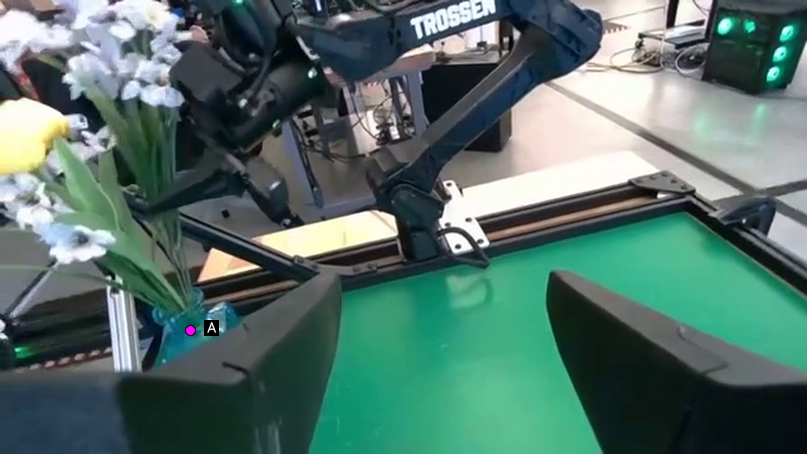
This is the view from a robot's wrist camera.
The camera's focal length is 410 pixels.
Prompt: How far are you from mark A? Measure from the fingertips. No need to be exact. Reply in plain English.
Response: About 368 mm.

